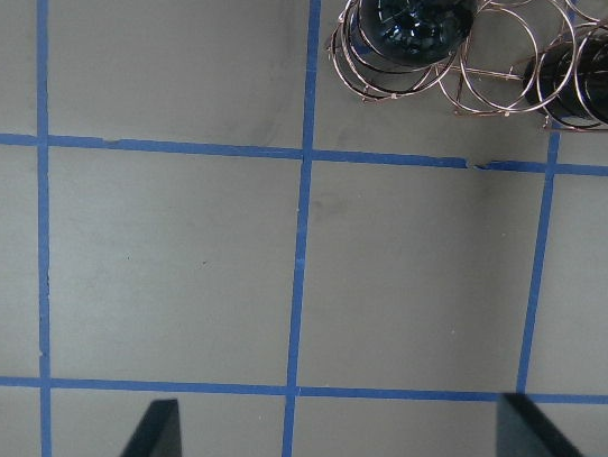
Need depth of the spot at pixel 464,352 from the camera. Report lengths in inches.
~21.0 in
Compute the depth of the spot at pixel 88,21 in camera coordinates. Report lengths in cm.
~45.5 cm
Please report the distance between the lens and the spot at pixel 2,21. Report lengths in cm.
~45.2 cm
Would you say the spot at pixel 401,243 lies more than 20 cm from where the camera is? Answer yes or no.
yes
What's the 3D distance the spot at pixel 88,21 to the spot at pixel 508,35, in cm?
~38.3 cm
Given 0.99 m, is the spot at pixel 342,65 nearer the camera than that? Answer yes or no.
yes
